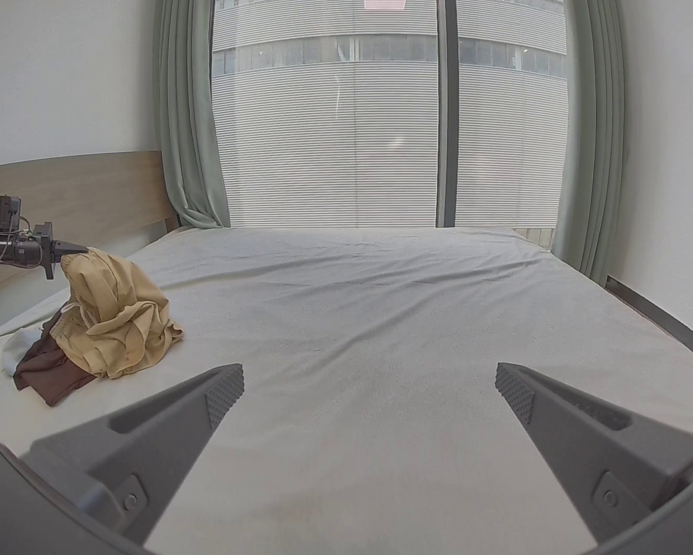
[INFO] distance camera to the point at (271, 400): 460 mm
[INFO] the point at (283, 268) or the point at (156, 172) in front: the point at (283, 268)
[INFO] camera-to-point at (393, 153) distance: 1426 mm
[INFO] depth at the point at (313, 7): 1095 mm
